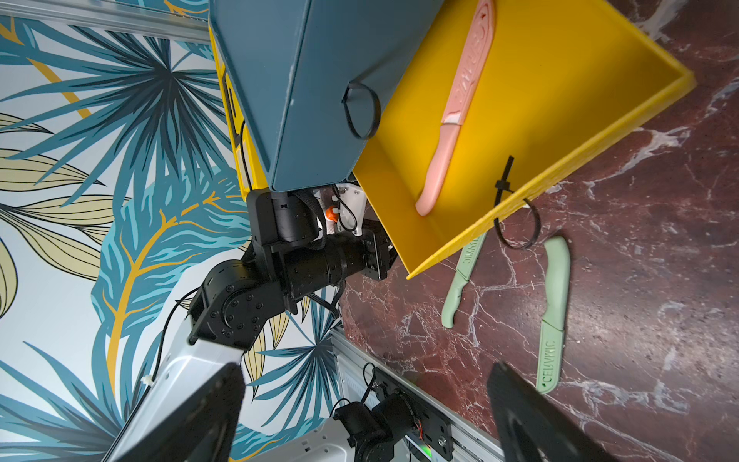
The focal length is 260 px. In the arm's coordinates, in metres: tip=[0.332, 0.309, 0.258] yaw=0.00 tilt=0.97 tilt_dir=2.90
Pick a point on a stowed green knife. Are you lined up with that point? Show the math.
Stowed green knife: at (558, 252)
Where the gripper would land, going straight down: (589, 245)
Offset right in the picture ≈ -0.019 m
Offset up in the picture ≈ -0.010 m
Picture right, in the arm's axes = (cos(yaw), sin(yaw)) = (cos(0.00), sin(0.00)) = (1.000, 0.000)
Picture up, in the arm's axes = (-sin(yaw), cos(yaw)) = (0.000, 1.000)
Move = offset right × picture right + offset up × picture up = -0.019 × (1.000, 0.000) + (-0.010) × (0.000, 1.000) = (-0.019, -0.010) m
New position = tip + move = (0.332, 0.309) + (-0.019, -0.010) = (0.313, 0.299) m
Length of the move = √((-0.019)² + (-0.010)²) = 0.021 m
Lined up (within 0.02 m)? 0.021 ≥ 0.02, so no
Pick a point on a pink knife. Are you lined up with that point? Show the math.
Pink knife: at (478, 42)
Where the gripper would land, going straight down: (589, 245)
Offset right in the picture ≈ -0.067 m
Offset up in the picture ≈ 0.147 m
Picture right, in the arm's axes = (cos(yaw), sin(yaw)) = (cos(0.00), sin(0.00)) = (1.000, 0.000)
Picture up, in the arm's axes = (-sin(yaw), cos(yaw)) = (0.000, 1.000)
Move = offset right × picture right + offset up × picture up = -0.067 × (1.000, 0.000) + 0.147 × (0.000, 1.000) = (-0.067, 0.147) m
New position = tip + move = (0.332, 0.309) + (-0.067, 0.147) = (0.265, 0.456) m
Length of the move = √((-0.067)² + 0.147²) = 0.162 m
Lined up (within 0.02 m)? 0.162 ≥ 0.02, so no
